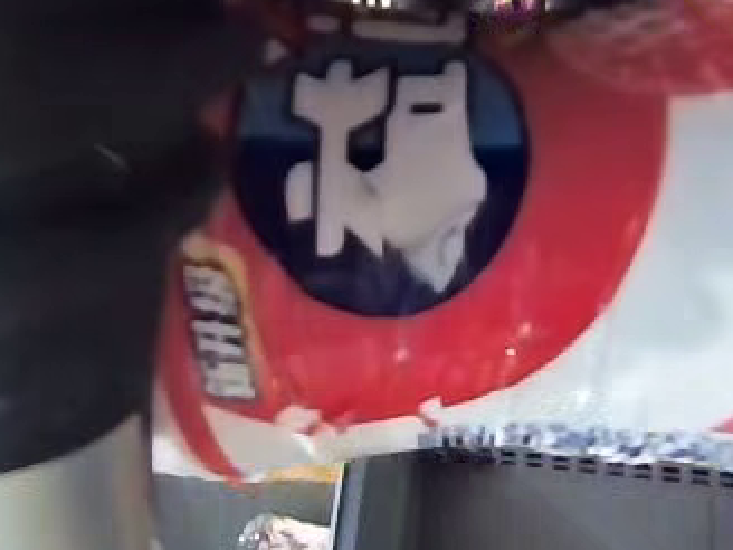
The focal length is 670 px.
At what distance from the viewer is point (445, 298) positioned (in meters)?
0.079

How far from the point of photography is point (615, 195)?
77mm

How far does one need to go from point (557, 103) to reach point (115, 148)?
0.048 m

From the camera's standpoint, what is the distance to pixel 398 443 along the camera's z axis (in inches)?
3.41

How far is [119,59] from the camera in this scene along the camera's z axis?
0.168 feet

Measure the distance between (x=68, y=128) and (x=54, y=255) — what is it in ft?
0.035

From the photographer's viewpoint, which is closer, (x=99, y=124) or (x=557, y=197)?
(x=99, y=124)

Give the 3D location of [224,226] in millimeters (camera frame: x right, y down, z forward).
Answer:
(-16, -5, 74)

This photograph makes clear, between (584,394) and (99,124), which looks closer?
(99,124)

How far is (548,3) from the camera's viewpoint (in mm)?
95

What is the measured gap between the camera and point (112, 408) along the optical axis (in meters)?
0.068

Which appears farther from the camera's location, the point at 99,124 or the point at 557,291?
the point at 557,291

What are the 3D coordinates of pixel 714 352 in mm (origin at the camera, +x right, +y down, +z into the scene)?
(38, 9, 79)

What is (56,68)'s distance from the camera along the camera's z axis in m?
0.048

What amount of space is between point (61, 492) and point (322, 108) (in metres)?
0.050

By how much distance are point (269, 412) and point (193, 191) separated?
0.102ft

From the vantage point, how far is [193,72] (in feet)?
0.190

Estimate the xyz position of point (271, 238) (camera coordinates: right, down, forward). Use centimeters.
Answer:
(-1.1, -0.4, 7.5)

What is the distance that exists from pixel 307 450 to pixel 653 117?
2.20 inches

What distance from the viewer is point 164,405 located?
0.080m

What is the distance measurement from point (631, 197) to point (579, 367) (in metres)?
0.020
